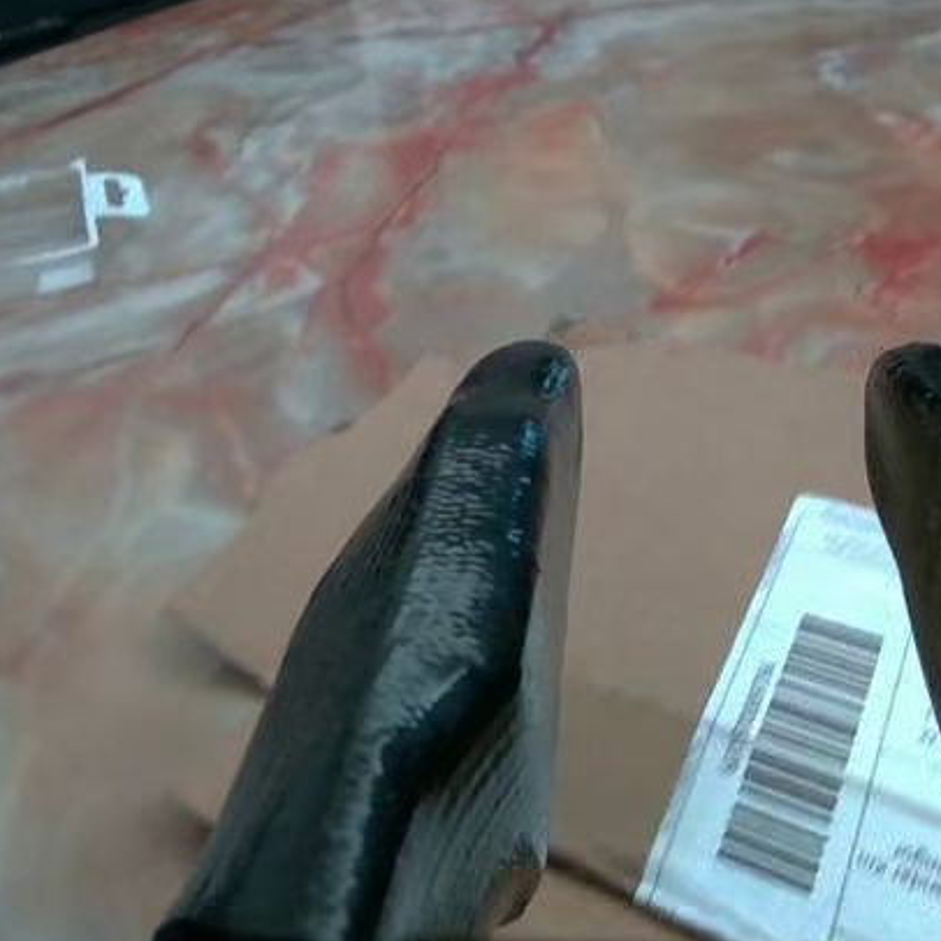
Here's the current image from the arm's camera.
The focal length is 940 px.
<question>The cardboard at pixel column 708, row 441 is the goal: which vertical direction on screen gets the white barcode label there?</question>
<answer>up</answer>
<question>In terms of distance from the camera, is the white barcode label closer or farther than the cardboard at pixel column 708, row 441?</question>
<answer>closer</answer>
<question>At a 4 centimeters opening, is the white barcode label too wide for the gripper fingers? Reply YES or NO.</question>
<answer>NO</answer>
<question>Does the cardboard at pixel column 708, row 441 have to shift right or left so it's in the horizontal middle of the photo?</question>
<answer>left</answer>
